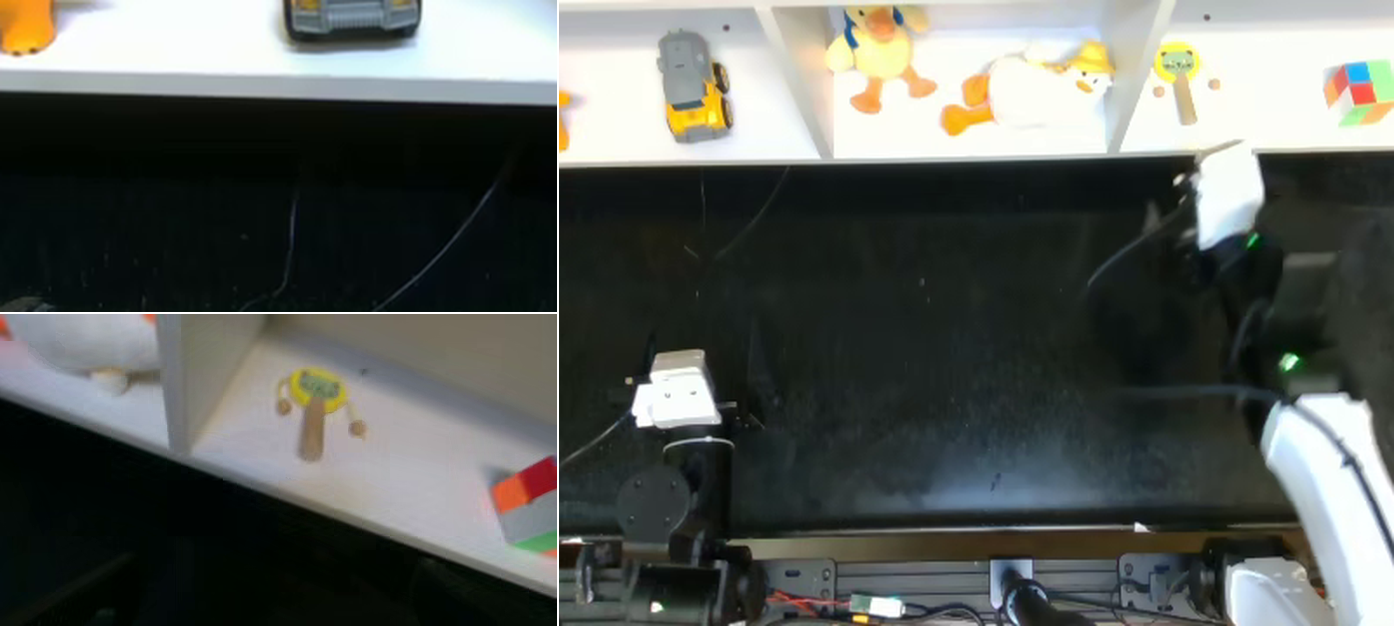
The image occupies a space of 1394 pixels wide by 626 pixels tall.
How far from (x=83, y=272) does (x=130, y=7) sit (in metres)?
0.142

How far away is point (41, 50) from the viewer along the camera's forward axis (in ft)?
1.122

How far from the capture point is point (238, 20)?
0.355 m

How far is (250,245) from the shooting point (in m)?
0.348

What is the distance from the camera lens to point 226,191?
387 millimetres

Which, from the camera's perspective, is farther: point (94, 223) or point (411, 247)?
point (94, 223)

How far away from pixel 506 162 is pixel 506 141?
0.023 meters

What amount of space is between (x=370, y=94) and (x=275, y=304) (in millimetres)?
103

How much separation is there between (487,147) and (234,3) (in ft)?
0.552

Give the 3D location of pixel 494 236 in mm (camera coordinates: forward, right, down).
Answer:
(334, 108, 40)

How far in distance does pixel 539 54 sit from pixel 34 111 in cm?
33.7

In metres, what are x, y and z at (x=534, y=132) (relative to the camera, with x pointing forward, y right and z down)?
(0.407, 0.157, -0.014)

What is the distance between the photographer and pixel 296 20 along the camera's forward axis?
30.2 centimetres

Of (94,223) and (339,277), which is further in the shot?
(94,223)

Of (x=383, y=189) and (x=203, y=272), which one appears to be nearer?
(x=203, y=272)

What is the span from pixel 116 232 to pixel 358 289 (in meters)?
0.133

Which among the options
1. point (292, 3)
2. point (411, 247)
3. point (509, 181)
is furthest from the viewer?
point (509, 181)

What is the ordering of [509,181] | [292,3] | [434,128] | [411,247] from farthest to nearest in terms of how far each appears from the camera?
[434,128] > [509,181] > [411,247] > [292,3]

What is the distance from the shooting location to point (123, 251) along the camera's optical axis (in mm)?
354

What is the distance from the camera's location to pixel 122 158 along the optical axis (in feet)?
1.399

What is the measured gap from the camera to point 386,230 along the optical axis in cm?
34.7

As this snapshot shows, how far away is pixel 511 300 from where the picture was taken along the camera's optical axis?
0.299 metres

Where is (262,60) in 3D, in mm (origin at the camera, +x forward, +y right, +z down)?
(315, -6, -43)
